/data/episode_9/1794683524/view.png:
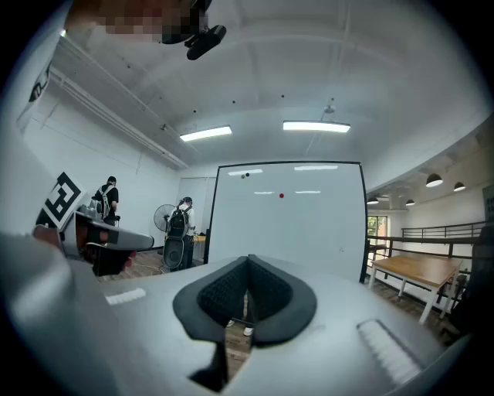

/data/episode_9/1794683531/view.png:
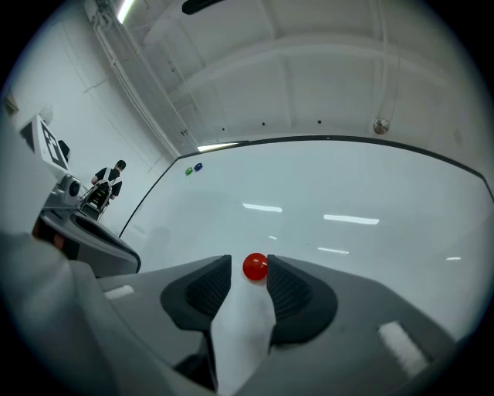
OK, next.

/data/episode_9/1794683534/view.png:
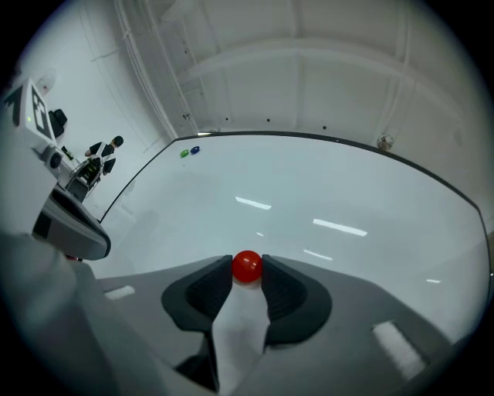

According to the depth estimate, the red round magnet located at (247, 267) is 10 centimeters from the camera.
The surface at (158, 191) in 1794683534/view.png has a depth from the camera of 23 centimeters.
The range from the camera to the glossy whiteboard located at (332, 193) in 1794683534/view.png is 13 centimeters.
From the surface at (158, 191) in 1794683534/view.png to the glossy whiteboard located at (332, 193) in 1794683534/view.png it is 33 centimeters.
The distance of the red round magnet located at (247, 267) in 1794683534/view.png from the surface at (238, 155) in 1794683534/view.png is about 20 centimeters.
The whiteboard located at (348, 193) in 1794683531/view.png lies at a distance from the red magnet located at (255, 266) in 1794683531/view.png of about 15 centimeters.
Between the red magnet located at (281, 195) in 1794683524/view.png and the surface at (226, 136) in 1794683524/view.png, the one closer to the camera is the red magnet located at (281, 195) in 1794683524/view.png.
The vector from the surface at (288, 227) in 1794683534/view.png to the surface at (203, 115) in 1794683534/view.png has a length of 351 centimeters.
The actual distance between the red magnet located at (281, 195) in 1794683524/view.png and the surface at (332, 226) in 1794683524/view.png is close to 41 centimeters.
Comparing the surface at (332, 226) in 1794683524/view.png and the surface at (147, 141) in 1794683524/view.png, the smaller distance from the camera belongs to the surface at (332, 226) in 1794683524/view.png.
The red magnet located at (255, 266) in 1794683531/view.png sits 11 centimeters from the camera.
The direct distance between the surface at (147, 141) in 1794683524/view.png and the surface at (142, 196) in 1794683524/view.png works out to 139 centimeters.
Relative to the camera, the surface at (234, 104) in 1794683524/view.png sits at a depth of 222 centimeters.
